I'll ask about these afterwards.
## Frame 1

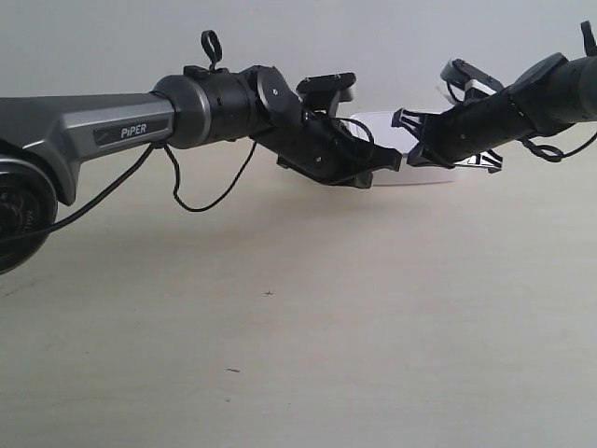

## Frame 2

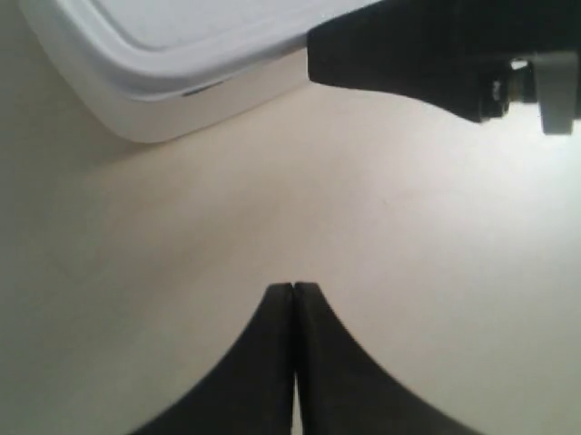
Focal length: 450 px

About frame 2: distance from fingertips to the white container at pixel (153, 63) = 8.3 centimeters
